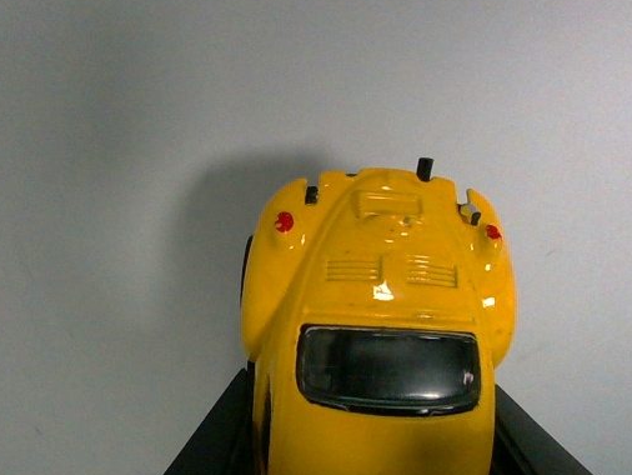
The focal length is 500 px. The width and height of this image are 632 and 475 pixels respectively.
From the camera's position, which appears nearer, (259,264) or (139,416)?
(259,264)

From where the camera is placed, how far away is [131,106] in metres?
0.125

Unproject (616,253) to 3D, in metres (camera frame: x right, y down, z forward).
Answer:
(0.082, 0.004, 0.137)

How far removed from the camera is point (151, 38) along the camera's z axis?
12.1cm

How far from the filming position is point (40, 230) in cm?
13.5

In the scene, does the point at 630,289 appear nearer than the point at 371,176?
No

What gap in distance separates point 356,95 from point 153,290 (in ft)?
0.250

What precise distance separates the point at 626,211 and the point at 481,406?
0.298 feet

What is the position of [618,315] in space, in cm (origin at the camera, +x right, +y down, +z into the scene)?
(8.6, 2.2, 14.1)

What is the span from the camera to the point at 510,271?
0.082 meters

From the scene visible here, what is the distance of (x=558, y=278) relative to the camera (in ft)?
0.455

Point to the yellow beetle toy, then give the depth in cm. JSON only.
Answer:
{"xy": [380, 293], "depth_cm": 7.4}

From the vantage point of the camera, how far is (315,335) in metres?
0.071

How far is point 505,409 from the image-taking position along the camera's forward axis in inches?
3.09

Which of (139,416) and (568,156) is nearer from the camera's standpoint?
(568,156)

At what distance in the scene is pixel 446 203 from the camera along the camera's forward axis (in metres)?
0.082

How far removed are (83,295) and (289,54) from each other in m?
0.088
